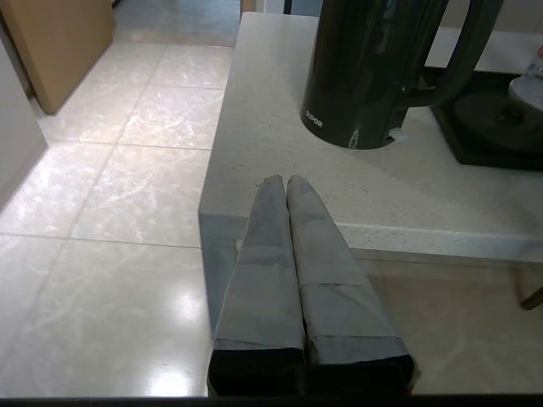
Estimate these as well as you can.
1. What's the camera's distance to the spot at <198, 379>?
~1.067 m
2. What's the camera's distance to the spot at <323, 189>?
~0.427 m
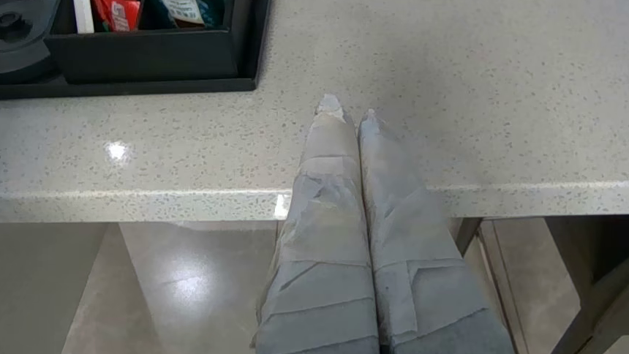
3. What's the camera's distance to the tray located at <65, 88>?
~0.439 m
4. What's the camera's distance to the spot at <106, 63>?
~0.423 m
